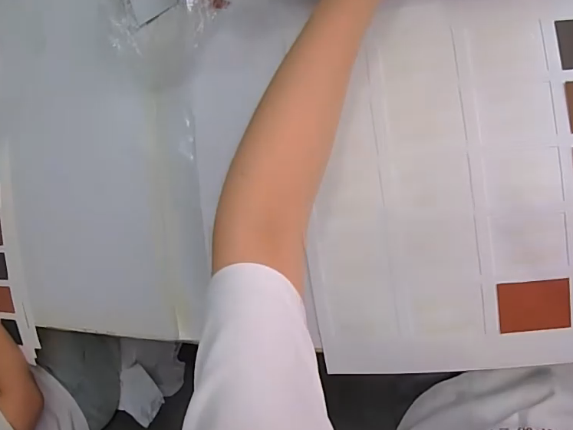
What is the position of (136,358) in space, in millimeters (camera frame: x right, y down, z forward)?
(-364, 319, 1027)

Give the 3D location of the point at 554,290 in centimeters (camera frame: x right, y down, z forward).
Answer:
(23.8, 6.7, 36.9)

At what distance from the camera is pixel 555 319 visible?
370 millimetres

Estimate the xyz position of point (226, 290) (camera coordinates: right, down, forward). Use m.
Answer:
(-0.036, 0.043, 0.276)

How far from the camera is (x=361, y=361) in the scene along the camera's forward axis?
0.46m

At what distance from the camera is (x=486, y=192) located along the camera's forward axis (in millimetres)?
390

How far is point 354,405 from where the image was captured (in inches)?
57.94

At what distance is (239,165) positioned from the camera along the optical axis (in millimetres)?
322

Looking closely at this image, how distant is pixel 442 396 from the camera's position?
17.99 inches

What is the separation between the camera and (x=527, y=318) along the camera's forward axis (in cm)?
38.0

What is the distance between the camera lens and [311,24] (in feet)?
1.10

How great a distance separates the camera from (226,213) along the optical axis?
314mm
